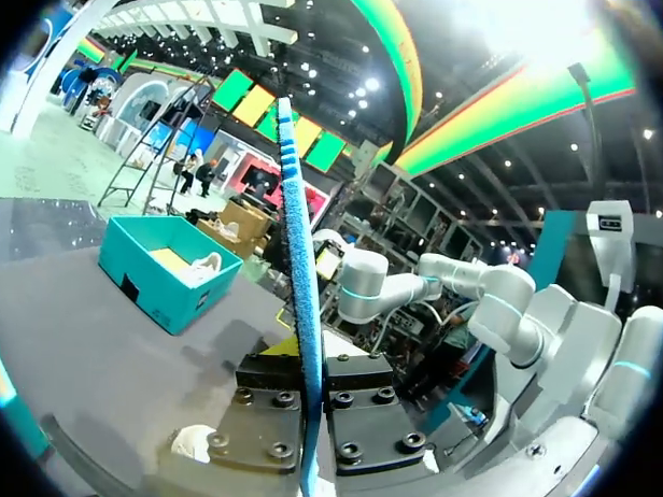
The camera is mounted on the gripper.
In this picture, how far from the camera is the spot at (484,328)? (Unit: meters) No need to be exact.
Somewhere near 0.39 meters.

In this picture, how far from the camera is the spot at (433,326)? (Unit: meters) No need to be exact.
Somewhere near 2.64 meters.

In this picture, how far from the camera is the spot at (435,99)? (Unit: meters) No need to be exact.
Somewhere near 4.14 meters.

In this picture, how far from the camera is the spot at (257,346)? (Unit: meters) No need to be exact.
Somewhere near 0.58 meters.

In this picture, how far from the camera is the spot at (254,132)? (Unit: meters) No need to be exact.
Somewhere near 6.24 meters.

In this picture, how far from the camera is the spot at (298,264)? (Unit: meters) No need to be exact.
Somewhere near 0.07 meters.

